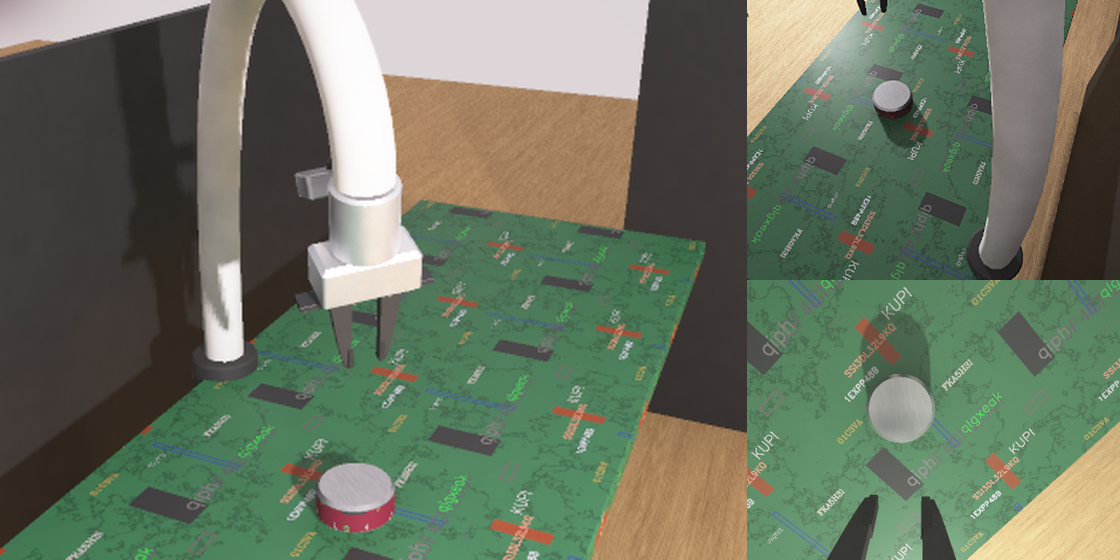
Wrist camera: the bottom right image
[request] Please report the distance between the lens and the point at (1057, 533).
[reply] The camera is 112.3 cm from the point at (1057, 533).
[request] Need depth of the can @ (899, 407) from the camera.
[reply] Maybe 31.3 cm.
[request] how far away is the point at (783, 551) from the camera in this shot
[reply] Maybe 35.2 cm.
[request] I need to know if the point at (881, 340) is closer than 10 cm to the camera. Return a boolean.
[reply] false
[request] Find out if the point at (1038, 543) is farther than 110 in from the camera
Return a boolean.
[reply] false
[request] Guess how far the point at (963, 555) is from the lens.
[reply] Roughly 39.3 cm from the viewpoint.
